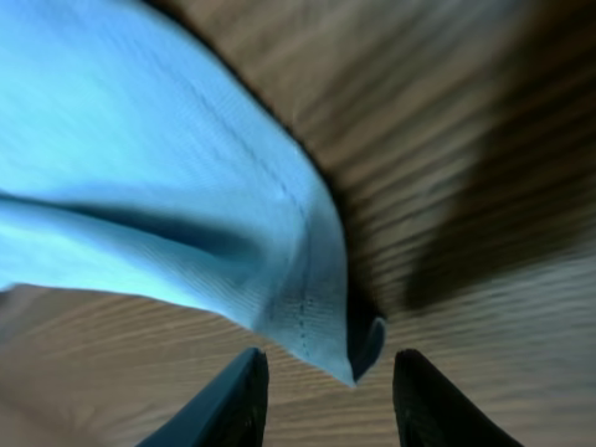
How far away from the viewer does the spot at pixel (339, 58) sit? (Unit: m)
~0.065 m.

How far away from the viewer does the spot at pixel (167, 317) sit? (Unit: m)
~0.159 m.

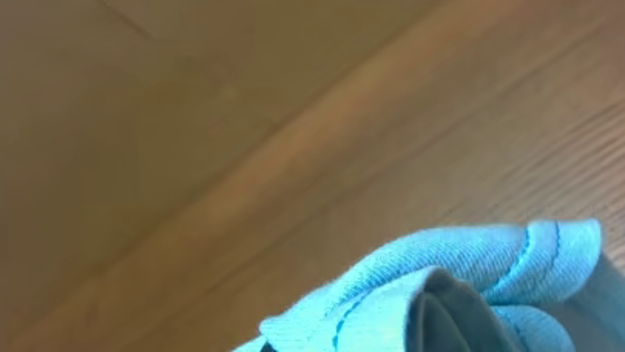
How far away from the viewer does the spot at pixel (232, 53) sit? (Unit: m)
~0.607 m.

How far away from the viewer does the spot at pixel (167, 257) sit? (Unit: m)
~0.771 m.

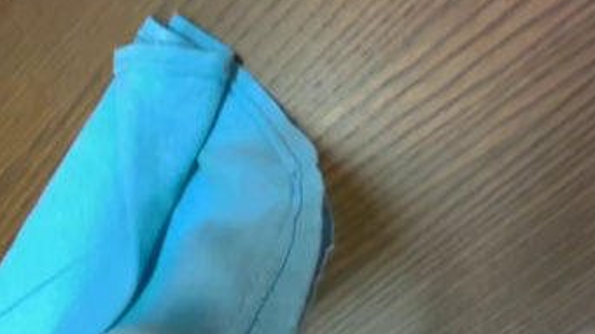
How far away from the viewer does the spot at pixel (464, 114) sit? (Unit: m)
~0.310 m.

How far away from the viewer does the spot at pixel (335, 156) sit? (Unit: m)
~0.321 m.

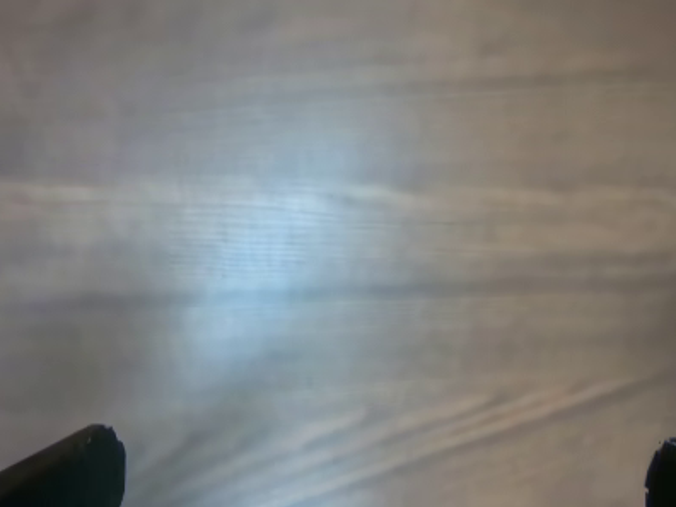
How far away from the viewer does the spot at pixel (379, 89) sit? (Unit: m)
~0.414 m.

How far away from the viewer does the spot at pixel (465, 106) sit? (Unit: m)
~0.433 m.

